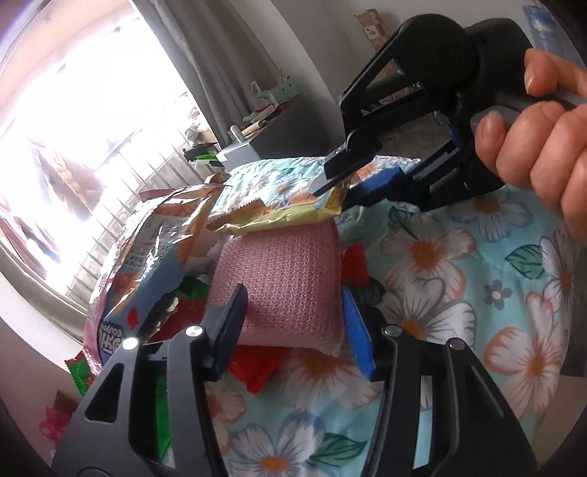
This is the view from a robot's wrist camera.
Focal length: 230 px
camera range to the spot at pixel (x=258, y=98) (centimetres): 123.8
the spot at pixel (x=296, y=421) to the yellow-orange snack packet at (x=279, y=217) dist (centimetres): 13.1
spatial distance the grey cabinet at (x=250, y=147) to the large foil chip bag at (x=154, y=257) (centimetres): 99.3
